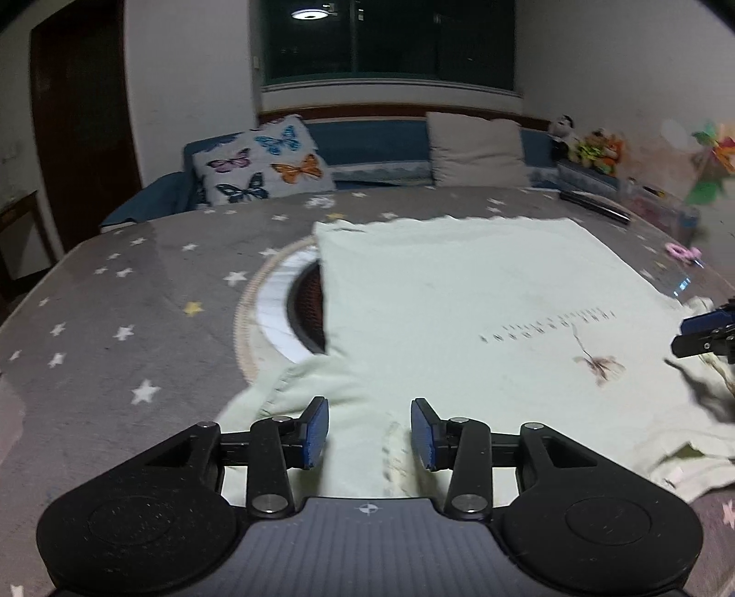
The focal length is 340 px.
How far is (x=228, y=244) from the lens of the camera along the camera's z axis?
1.338 feet

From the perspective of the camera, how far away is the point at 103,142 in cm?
142.6

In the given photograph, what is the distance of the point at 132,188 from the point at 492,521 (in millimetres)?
2397

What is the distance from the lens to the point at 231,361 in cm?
23.8

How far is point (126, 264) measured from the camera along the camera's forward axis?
384 millimetres

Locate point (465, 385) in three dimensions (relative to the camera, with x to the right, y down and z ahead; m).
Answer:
(0.062, 0.042, 0.217)

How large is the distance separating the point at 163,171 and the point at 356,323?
2.073 metres

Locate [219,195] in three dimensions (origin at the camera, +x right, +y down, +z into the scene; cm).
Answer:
(-67.9, -56.5, 134.8)

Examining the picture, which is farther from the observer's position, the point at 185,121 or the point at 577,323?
the point at 185,121

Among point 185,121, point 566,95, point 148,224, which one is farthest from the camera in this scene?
point 566,95

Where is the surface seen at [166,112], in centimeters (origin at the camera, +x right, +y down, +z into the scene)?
(-119.2, -121.8, 144.1)

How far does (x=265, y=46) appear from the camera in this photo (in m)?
1.829

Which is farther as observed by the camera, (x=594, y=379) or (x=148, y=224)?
(x=148, y=224)

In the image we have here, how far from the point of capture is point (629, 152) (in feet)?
4.477

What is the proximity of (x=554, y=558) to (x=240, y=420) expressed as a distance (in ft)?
0.577

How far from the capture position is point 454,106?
215.3cm

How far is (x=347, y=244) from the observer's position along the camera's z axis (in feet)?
1.274

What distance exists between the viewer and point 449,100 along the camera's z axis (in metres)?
2.187

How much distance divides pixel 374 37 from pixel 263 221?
2500 millimetres

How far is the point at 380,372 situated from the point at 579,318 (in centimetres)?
19.2

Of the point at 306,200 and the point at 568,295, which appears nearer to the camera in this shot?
the point at 568,295

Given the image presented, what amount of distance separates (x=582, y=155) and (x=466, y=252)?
199.2 centimetres

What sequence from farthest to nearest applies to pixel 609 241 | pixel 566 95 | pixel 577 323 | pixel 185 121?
1. pixel 566 95
2. pixel 185 121
3. pixel 609 241
4. pixel 577 323
